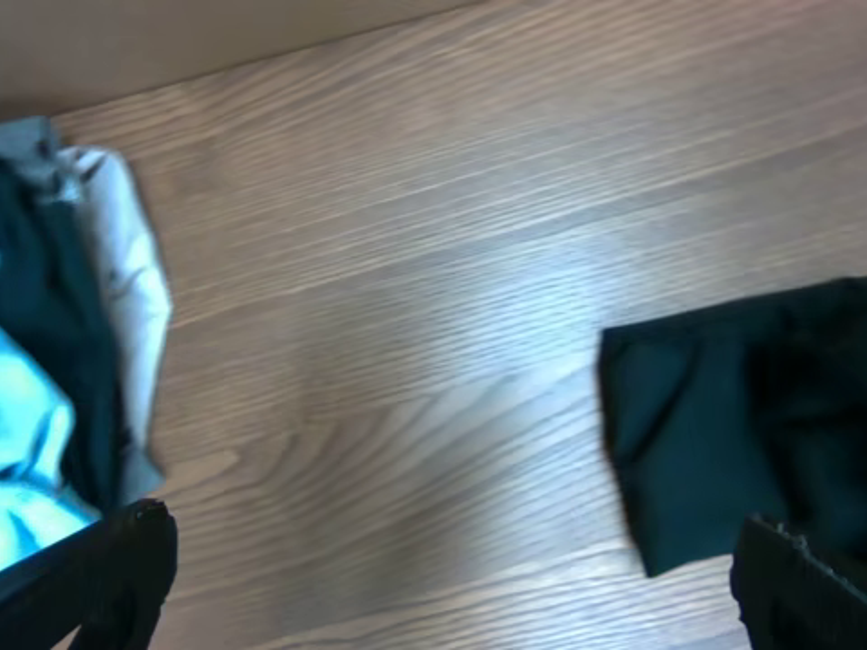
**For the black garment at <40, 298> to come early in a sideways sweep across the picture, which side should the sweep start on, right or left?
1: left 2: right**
1

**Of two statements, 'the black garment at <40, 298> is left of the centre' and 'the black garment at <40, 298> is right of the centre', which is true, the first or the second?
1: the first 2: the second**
1

